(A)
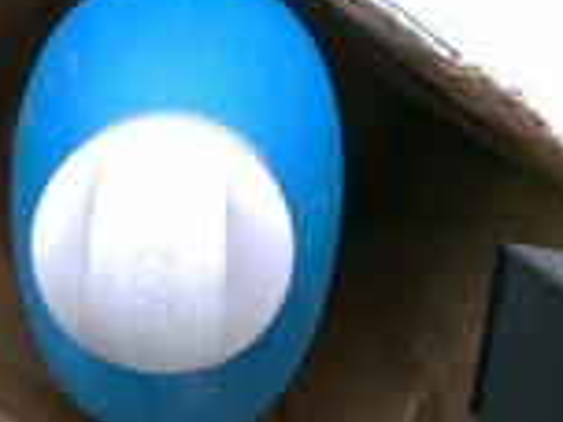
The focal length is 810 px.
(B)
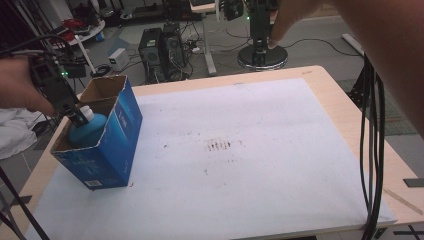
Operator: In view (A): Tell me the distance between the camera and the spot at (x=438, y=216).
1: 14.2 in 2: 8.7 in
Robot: 2: 8.7 in
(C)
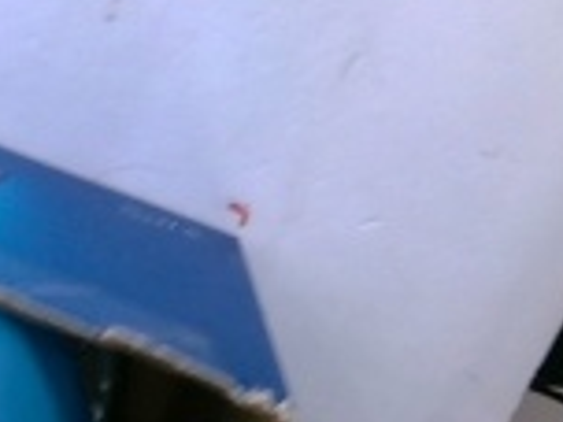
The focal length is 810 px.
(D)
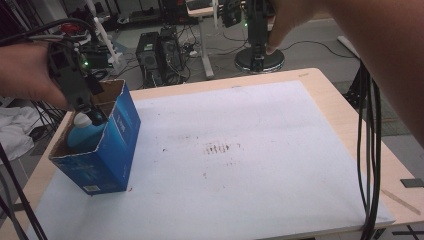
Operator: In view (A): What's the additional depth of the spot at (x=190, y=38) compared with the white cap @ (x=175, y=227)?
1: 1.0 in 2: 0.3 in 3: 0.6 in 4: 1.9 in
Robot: 1: 1.0 in
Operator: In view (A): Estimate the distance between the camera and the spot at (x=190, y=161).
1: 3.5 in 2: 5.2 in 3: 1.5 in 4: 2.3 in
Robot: 1: 3.5 in
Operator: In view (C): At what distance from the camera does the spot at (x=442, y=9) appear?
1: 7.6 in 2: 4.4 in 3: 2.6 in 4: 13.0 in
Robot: 4: 13.0 in
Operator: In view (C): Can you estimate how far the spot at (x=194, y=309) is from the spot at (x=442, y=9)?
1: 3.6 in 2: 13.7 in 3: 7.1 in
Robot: 3: 7.1 in
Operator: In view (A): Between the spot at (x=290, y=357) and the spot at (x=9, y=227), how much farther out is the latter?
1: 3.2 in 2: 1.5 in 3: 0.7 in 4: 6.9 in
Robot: 1: 3.2 in
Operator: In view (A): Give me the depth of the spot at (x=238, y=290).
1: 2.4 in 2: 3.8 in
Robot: 2: 3.8 in
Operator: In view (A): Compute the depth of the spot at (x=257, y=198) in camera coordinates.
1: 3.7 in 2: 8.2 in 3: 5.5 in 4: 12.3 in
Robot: 1: 3.7 in
